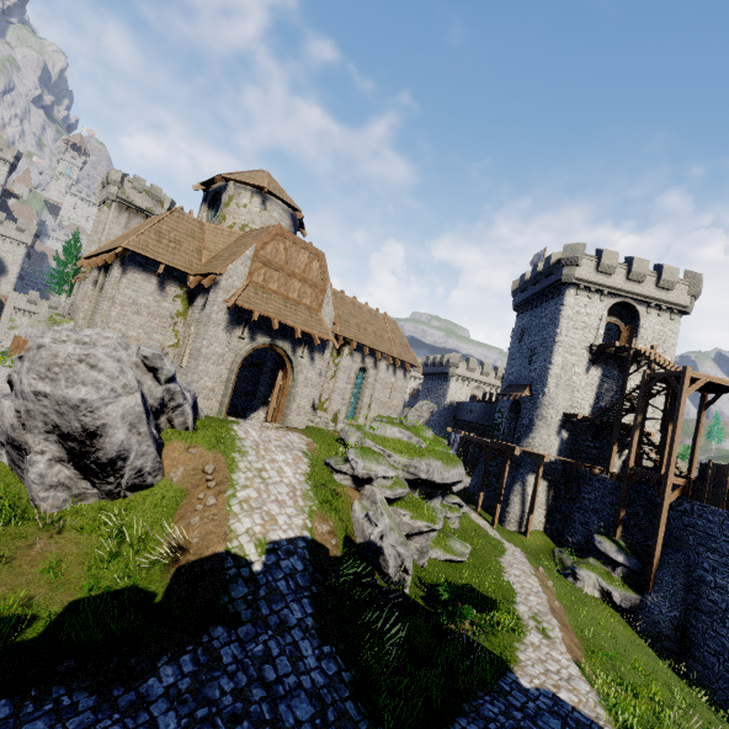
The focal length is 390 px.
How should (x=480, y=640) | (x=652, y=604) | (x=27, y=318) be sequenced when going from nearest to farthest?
1. (x=480, y=640)
2. (x=652, y=604)
3. (x=27, y=318)

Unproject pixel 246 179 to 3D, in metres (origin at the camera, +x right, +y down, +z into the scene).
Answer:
(-6.36, -10.02, 21.36)

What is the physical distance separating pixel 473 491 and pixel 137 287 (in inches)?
1313

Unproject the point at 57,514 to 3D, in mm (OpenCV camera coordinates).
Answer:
(-9239, 4503, 11909)

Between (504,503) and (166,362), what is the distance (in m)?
27.5

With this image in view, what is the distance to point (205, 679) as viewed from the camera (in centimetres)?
716

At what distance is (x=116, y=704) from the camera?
257 inches

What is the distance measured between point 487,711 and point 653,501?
19657 millimetres

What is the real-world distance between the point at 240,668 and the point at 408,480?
1093 centimetres

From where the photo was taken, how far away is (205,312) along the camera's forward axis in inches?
675

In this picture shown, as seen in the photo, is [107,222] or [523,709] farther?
[107,222]

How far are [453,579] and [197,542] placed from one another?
10.6m

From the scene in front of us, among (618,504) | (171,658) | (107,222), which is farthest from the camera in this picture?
(107,222)

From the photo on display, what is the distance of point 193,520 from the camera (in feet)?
36.3

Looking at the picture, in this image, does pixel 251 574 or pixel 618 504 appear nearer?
pixel 251 574

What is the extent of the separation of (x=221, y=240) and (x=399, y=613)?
18.0 metres

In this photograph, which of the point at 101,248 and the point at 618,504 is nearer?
the point at 101,248

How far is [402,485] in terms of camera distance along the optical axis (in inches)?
649

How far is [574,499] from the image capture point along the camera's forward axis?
27.9 meters

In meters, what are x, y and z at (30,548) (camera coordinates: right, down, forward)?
(-8.79, 4.84, 10.41)

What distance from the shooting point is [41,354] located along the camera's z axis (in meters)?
11.1

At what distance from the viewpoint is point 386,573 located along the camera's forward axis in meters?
13.4

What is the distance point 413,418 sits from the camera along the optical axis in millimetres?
27743
